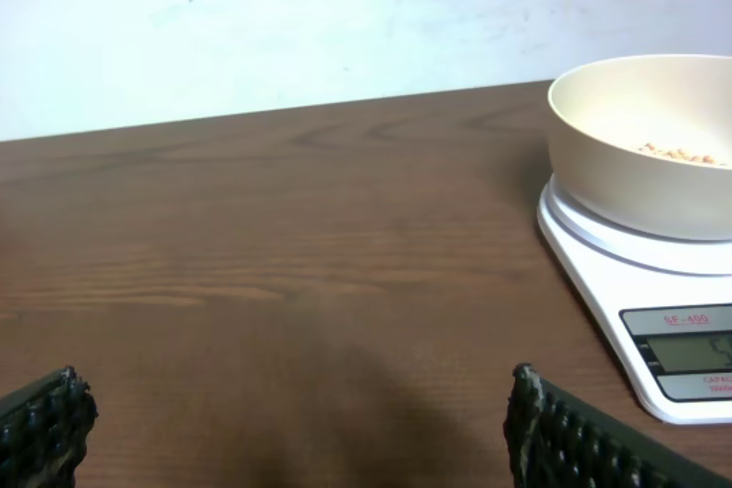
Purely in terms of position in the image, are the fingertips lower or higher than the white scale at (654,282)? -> Lower
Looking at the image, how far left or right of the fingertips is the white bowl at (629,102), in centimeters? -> right by 25.7
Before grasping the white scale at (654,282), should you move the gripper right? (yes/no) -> Yes
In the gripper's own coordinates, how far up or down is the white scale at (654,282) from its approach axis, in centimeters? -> down by 6.6
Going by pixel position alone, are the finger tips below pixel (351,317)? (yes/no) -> Yes
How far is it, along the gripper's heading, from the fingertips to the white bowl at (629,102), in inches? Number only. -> 11.3
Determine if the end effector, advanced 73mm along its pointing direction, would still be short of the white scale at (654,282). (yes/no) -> Yes
